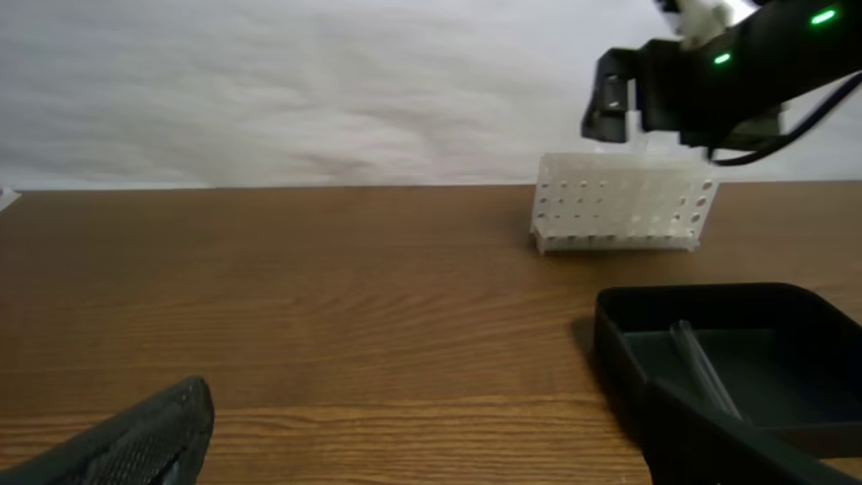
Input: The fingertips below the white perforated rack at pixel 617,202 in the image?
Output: yes
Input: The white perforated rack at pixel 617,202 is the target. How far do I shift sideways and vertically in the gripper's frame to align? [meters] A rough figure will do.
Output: 0.19 m to the right / 0.09 m down
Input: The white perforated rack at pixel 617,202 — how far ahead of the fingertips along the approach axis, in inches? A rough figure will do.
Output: 14 in
